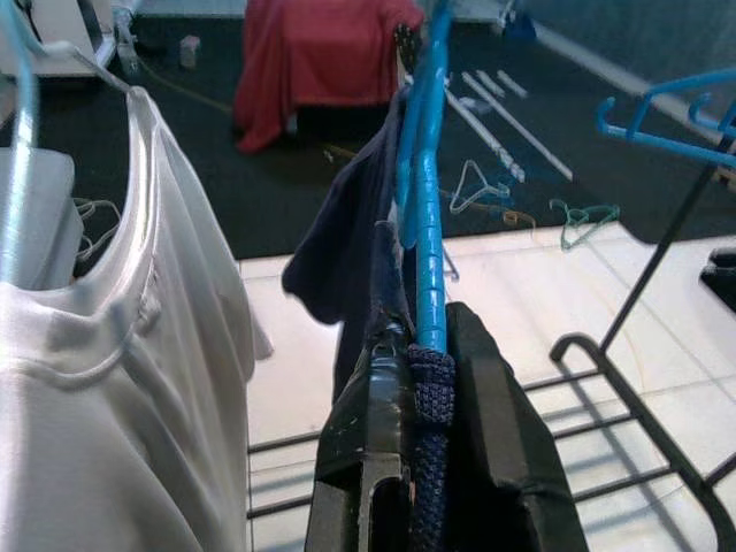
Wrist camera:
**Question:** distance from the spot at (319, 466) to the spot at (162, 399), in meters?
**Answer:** 0.252

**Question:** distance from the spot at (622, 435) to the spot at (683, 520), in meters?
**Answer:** 0.165

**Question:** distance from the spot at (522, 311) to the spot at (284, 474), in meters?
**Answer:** 0.679

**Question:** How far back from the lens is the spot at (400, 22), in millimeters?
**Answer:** 1409

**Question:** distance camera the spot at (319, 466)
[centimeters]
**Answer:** 6.8

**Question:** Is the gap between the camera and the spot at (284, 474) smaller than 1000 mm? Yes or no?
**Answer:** yes

